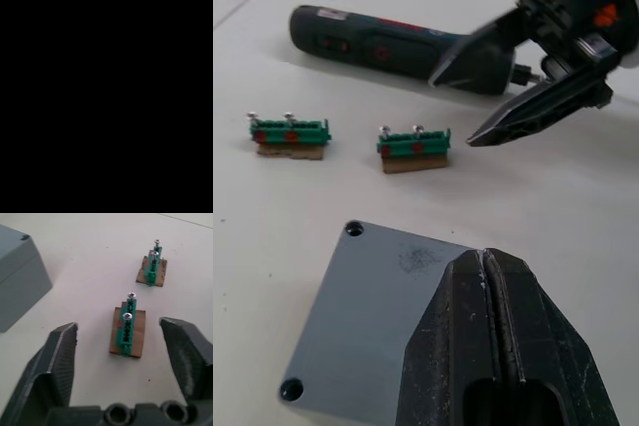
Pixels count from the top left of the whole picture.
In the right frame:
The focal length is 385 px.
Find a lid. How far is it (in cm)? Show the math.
Location: (388, 331)
Endpoints: (333, 416), (407, 232)
Span in the image = sqrt((407 - 333)^2 + (416 - 232)^2) = 198 px
True span: about 7.4 cm
Depth = focal length * true span / span in the image = 385 * 7.4 / 198 = 14.4 cm
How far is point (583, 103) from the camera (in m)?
0.22
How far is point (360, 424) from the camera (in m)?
0.12
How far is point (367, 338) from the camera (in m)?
0.14
